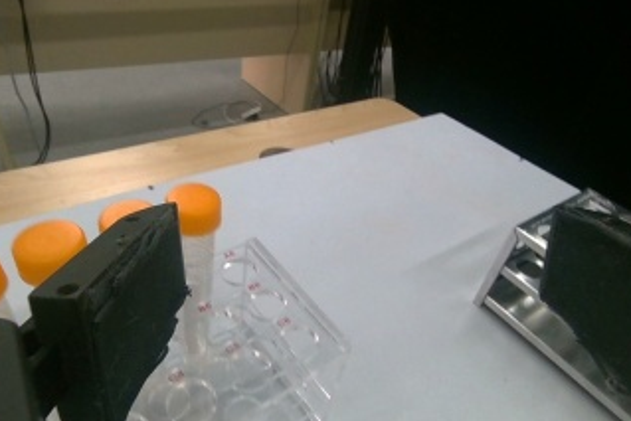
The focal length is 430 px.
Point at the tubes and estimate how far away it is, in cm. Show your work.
Position in the image: (194, 206)
Opposite edges: (193, 184), (193, 354)
Span in pixels = 354 - 184 = 170 px
True span ≈ 6.8 cm
Distance = focal length · true span / span in pixels = 430 · 6.8 / 170 = 17.2 cm
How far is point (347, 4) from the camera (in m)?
1.728
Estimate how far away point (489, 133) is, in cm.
123.2
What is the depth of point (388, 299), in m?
0.303
